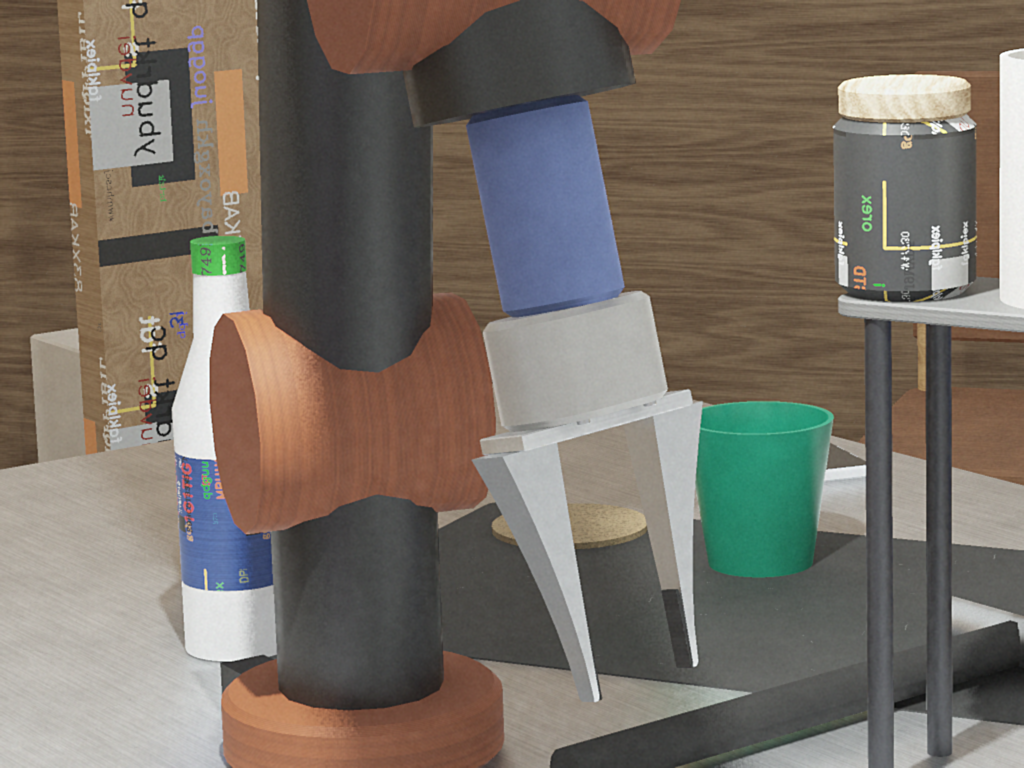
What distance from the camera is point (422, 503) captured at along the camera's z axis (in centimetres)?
148.4

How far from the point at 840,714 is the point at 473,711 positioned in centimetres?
19.3

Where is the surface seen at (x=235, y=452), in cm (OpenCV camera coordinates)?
(-13.5, 3.3, 148.6)

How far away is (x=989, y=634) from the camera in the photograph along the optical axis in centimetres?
161.1

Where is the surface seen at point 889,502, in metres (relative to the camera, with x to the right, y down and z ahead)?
(0.176, 0.055, 1.420)

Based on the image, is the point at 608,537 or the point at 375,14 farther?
the point at 608,537

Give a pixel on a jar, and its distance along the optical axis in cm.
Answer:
(905,188), 138.0 cm

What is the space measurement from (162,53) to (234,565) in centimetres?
168.0

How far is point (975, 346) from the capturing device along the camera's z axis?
479.5 cm

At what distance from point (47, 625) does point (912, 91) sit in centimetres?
66.1

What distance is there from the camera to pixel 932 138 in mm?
1376

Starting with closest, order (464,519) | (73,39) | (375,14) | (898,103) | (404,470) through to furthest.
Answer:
(375,14)
(898,103)
(404,470)
(464,519)
(73,39)

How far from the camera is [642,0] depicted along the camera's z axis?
1094 millimetres

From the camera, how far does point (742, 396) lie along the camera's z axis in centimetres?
493.7

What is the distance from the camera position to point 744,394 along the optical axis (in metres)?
4.93

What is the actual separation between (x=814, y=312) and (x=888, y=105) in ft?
11.50

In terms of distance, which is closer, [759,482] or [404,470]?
[404,470]

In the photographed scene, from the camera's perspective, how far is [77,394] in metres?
4.47
